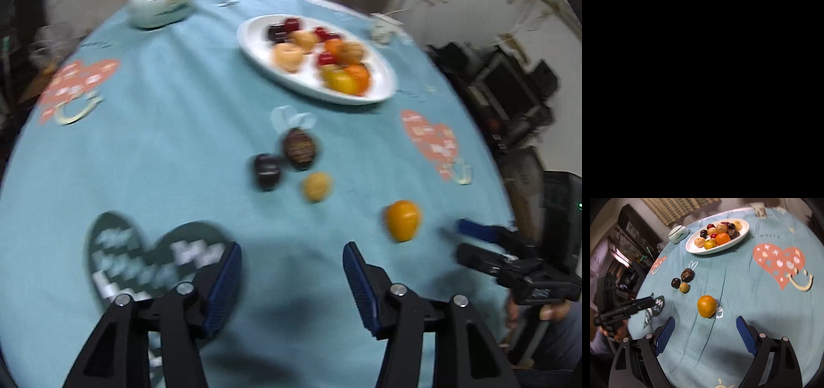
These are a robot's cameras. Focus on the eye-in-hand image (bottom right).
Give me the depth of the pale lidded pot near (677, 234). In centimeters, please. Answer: 42.7 cm or so.
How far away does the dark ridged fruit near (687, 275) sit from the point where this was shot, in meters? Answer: The camera is 0.246 m from the dark ridged fruit near (687, 275).
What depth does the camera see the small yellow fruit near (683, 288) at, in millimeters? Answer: Looks like 232 mm.
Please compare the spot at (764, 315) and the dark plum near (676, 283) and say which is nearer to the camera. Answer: The spot at (764, 315).
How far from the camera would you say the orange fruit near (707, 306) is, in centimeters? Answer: 15.8 cm from the camera.
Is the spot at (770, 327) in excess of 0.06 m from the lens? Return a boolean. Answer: True
